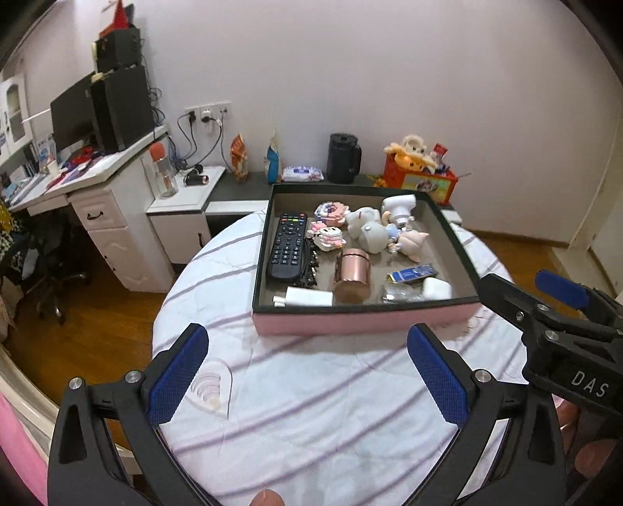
Along the viewing direction, how far away is the spot at x=243, y=286 (cm)? Just the number.
Answer:
30.8
In three-dimensional space, how far apart are the spot at x=284, y=73 and the spot at x=440, y=325 (cm)? Just the number.
Answer:
110.1
What's the z-distance of the spot at x=405, y=71 from the camera (cm)? Just the number.
Answer:
78.9
How far away does the spot at x=284, y=73 sit from the point where this was shot (cm)? Just the number.
Answer:
83.8
Compute the depth of the spot at x=379, y=379 in camera coordinates. Use cm. Just the number.
Answer:
22.6
Distance from the spot at x=405, y=71 to the spot at x=472, y=302 (cm)? Just the number.
Answer:
109.2
